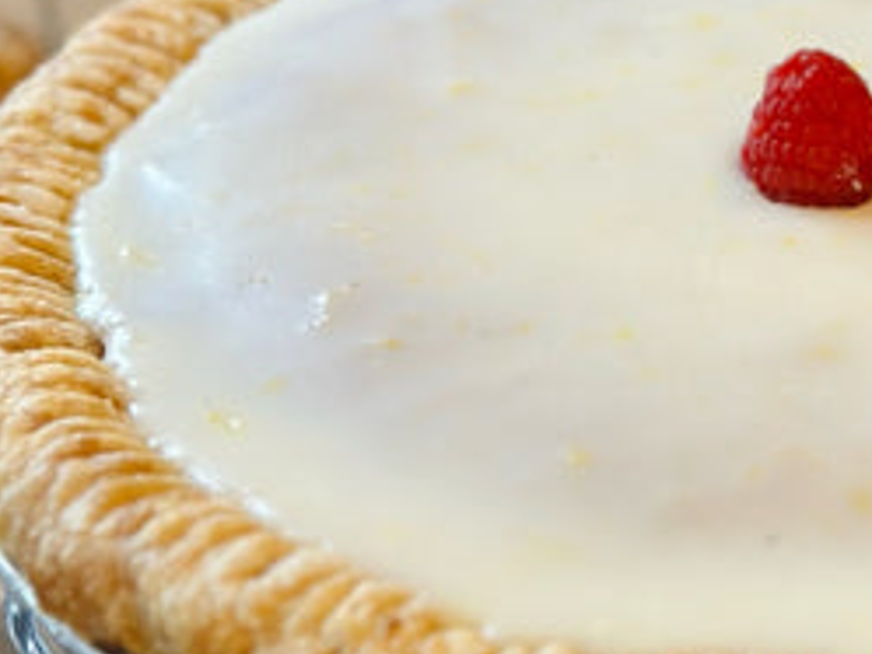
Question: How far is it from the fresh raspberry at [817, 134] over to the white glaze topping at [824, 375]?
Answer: 4.1 cm

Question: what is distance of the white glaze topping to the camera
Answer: 57.1 cm

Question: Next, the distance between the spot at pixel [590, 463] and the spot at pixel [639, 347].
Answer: 2.3 cm

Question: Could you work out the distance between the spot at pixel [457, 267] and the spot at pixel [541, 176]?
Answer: 2.4 cm

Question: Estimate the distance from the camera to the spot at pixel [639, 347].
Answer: 57.6 cm

